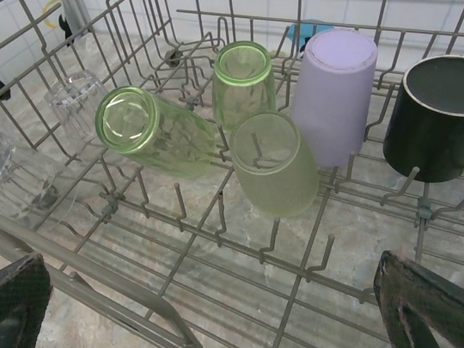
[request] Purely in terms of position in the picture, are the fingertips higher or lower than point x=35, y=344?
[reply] In the picture, the fingertips appear higher than point x=35, y=344.
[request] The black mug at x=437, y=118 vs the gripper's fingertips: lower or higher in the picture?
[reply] In the picture, the black mug at x=437, y=118 appears higher than the gripper's fingertips.
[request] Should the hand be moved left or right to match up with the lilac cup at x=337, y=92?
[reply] Hmm, right.
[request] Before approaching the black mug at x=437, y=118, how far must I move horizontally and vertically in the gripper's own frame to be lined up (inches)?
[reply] It's 7.5 in to the right and 1.1 in down.
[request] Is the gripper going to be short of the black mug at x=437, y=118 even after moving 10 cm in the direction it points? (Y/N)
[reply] Y
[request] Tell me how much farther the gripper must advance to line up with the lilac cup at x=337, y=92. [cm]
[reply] 22.8 cm along the approach axis.
